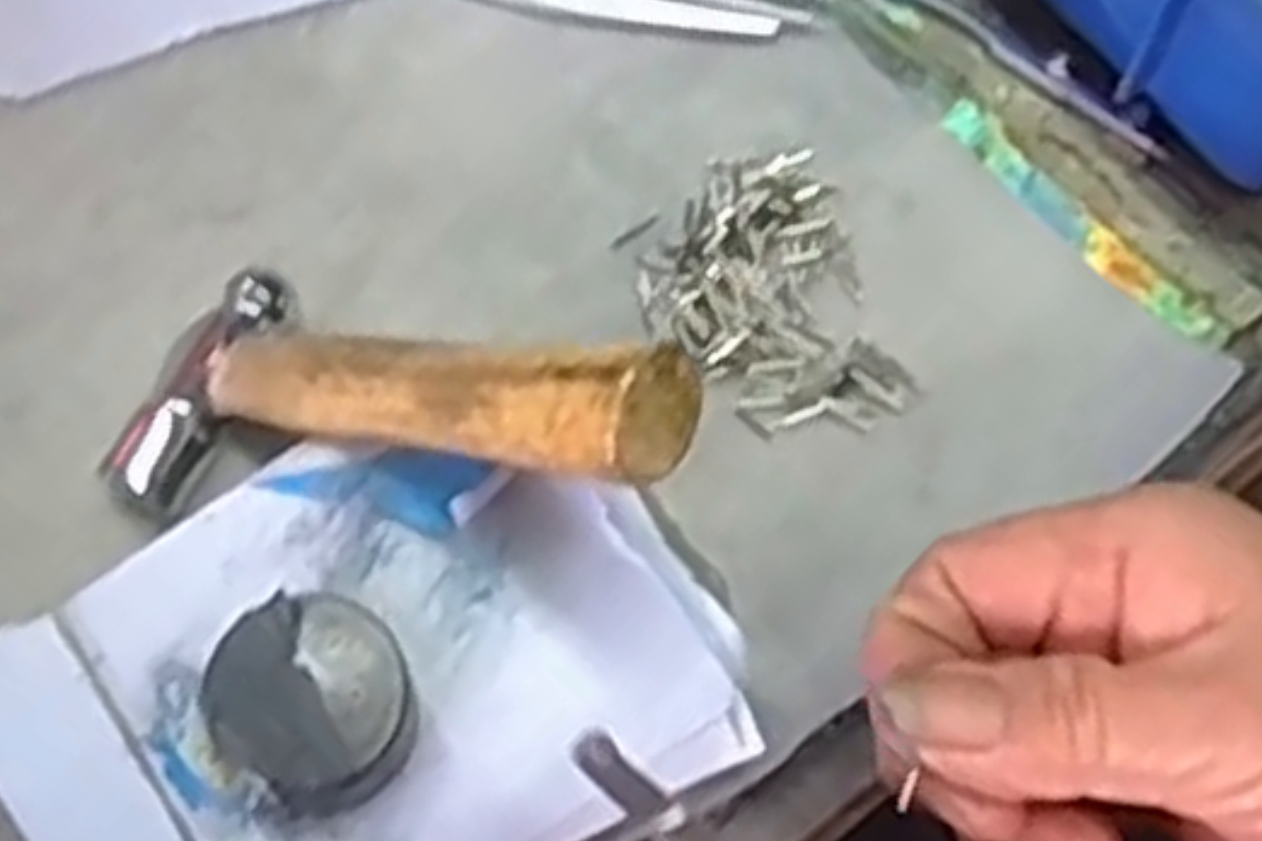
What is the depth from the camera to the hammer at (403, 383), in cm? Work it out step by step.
Opposite edges: (102, 458), (703, 409)
Physical size parallel to the image plane ≈ 11.9 cm
Size in pixels = √((703 − 102)² + (458 − 409)²) = 603 px
Focal length ≈ 1750 px
Distance from the camera = focal length × physical size ÷ size in pixels = 1750 × 11.9 ÷ 603 = 34.5 cm
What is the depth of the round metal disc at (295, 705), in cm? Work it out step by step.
Opposite edges: (308, 592), (308, 819)
Physical size parallel to the image plane ≈ 4.3 cm
Size in pixels = 819 − 592 = 227 px
Distance from the camera = focal length × physical size ÷ size in pixels = 1750 × 4.3 ÷ 227 = 33.1 cm
